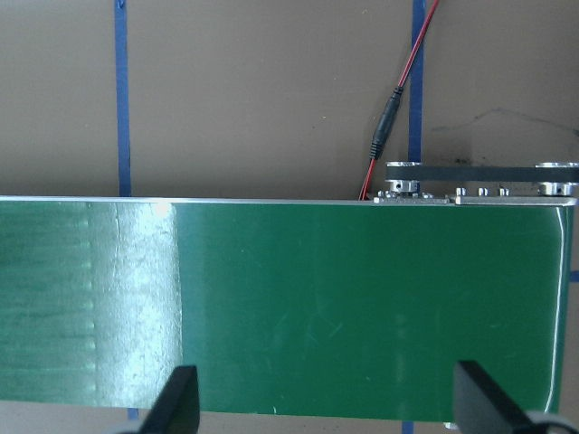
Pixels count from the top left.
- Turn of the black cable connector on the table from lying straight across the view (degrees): 70°
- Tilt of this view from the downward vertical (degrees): 7°
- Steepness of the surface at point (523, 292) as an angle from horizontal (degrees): 1°
